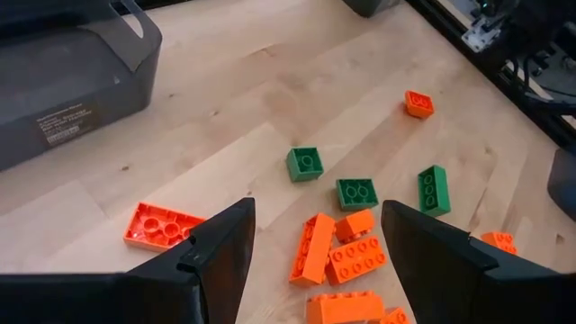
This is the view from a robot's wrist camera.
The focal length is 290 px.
Query: I need to know which is nearer the camera, the surface at [411, 227] or the surface at [481, 219]. Use a full sentence.
Result: The surface at [411, 227] and the surface at [481, 219] differ in depth, and the closer of them is the surface at [411, 227].
Query: The surface at [184, 78] — depth? Report lengths in millimetres. Use a full sentence.
Result: The z-distance from the camera to the surface at [184, 78] is 340 millimetres.
Query: What is the depth value of the surface at [3, 143]? Report lengths in millimetres. Use a full sentence.
Result: The estimated depth of the surface at [3, 143] from the camera is 211 millimetres.
